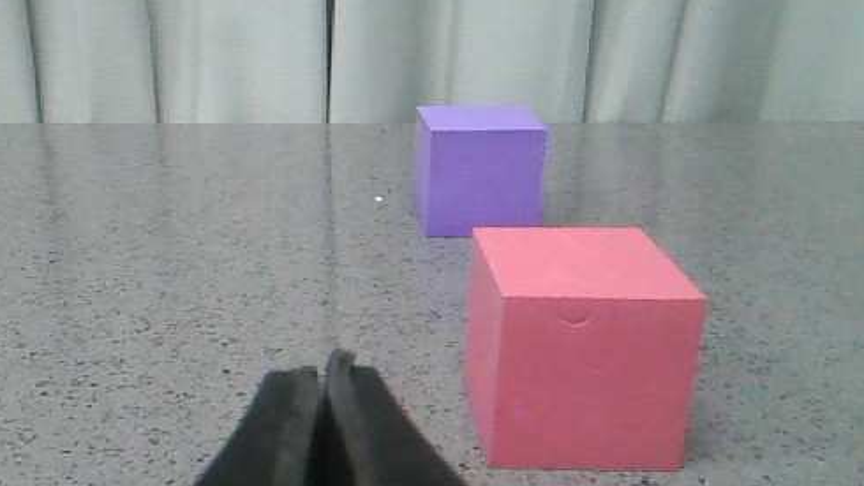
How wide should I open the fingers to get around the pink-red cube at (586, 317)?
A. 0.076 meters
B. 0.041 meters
A
